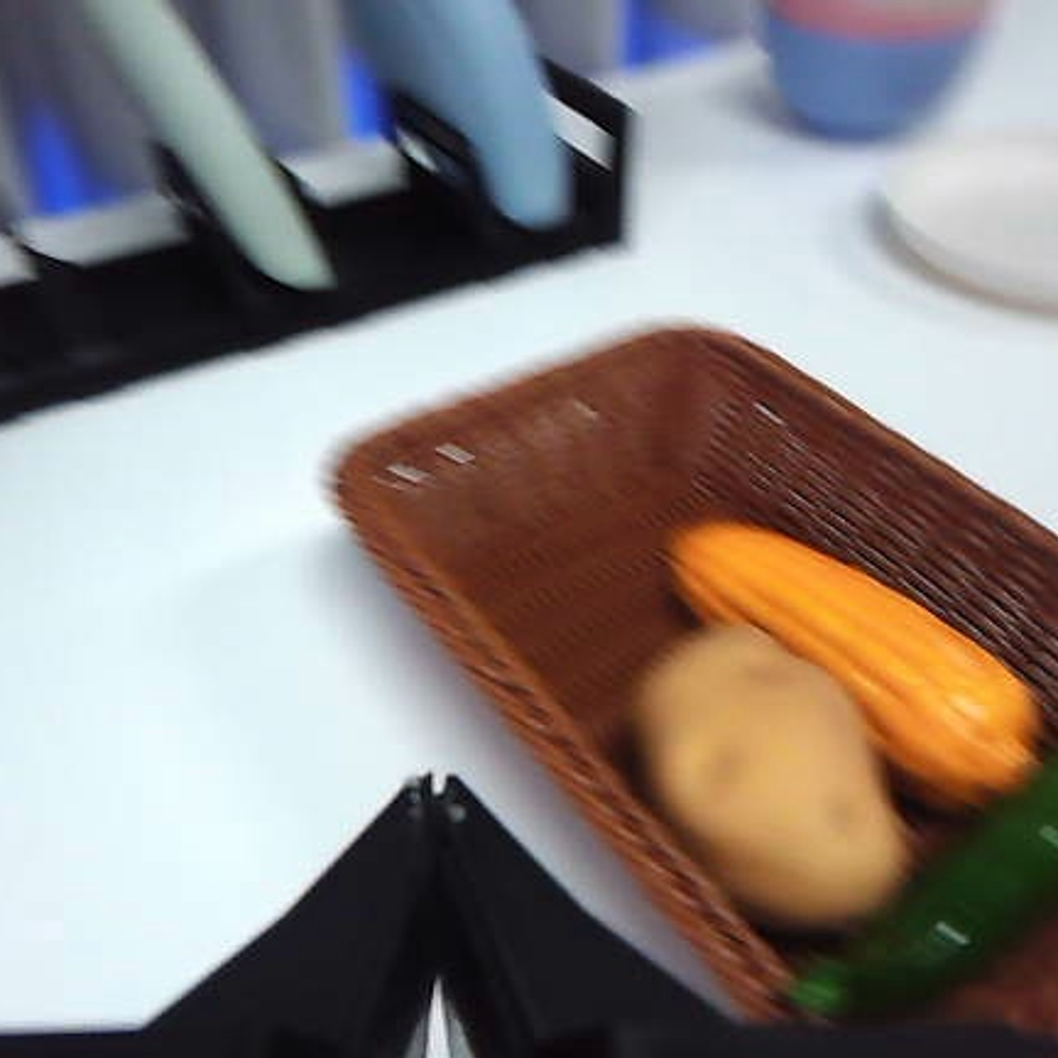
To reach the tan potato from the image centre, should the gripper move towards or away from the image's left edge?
away from
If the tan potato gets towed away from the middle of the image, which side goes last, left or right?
left
